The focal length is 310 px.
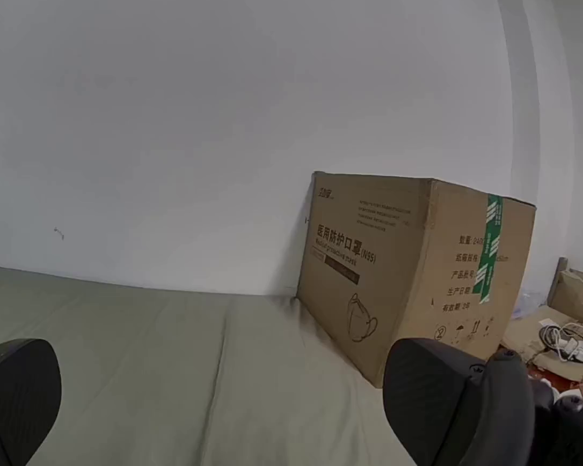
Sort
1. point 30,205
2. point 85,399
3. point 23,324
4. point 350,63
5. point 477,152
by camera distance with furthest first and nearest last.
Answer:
point 477,152, point 350,63, point 30,205, point 23,324, point 85,399

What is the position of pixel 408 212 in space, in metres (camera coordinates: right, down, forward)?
(0.268, -0.042, 0.672)

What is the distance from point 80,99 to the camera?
79.5 centimetres

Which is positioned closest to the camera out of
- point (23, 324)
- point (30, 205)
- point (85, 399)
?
point (85, 399)

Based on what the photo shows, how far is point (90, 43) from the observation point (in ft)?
2.494

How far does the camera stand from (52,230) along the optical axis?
84.6 cm

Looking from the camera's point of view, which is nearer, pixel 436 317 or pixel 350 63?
pixel 436 317

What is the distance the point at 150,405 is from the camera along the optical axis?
0.470 metres

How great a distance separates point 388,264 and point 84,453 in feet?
2.355

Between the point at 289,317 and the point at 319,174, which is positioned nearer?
the point at 289,317

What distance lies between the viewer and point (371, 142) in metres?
1.230

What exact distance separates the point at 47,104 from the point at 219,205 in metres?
0.739

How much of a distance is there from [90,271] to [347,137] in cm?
111.6

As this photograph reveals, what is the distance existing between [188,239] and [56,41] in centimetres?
90.7

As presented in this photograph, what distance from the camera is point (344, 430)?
51.7 centimetres

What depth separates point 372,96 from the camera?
1192 mm

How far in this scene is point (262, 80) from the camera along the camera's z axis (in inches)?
40.20

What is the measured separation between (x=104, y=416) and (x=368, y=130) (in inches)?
50.20

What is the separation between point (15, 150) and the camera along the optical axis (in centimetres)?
73.3

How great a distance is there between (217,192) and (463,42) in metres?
1.571

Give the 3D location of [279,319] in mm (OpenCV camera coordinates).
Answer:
(-30, 284, 979)

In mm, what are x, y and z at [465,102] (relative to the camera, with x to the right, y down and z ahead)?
(976, -654, 1400)

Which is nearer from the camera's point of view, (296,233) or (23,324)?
(23,324)
